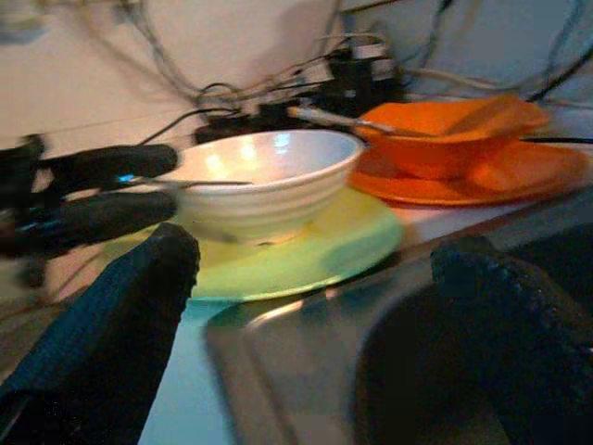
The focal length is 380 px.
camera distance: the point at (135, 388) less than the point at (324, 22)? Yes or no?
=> yes
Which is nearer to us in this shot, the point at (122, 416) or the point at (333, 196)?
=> the point at (122, 416)
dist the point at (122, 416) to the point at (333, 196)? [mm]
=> 216 mm
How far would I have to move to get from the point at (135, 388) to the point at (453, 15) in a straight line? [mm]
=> 644 mm
